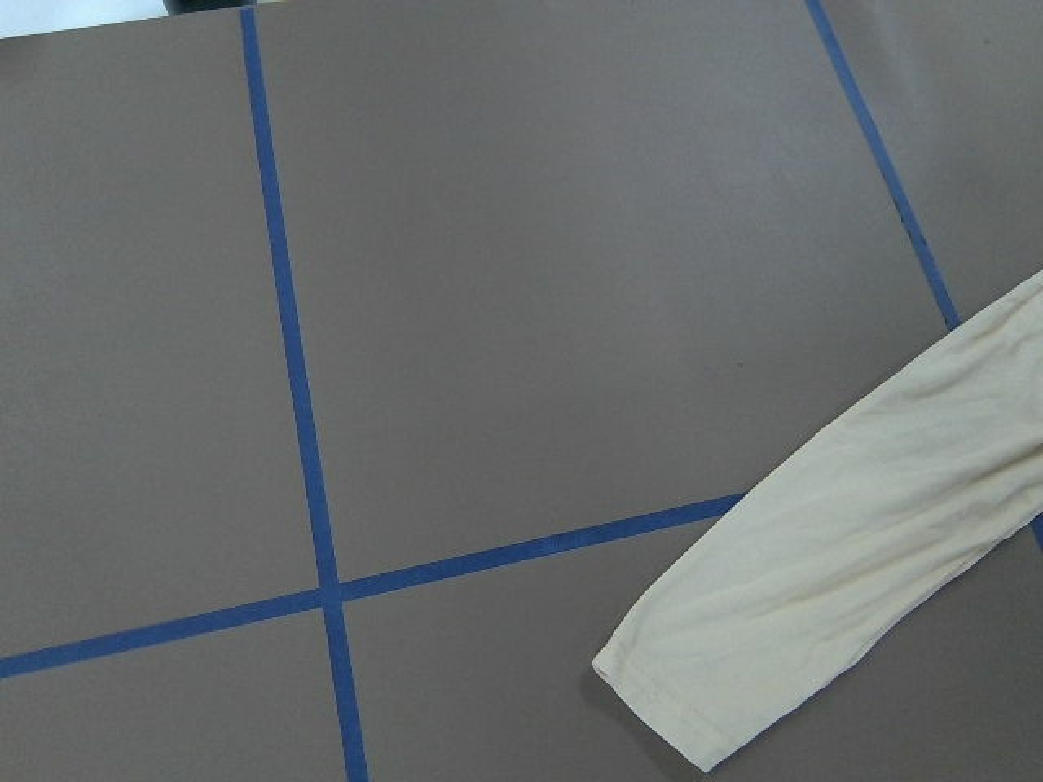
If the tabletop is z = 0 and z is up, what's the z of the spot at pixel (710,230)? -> roughly 0.0 cm
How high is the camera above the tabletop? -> roughly 42.0 cm
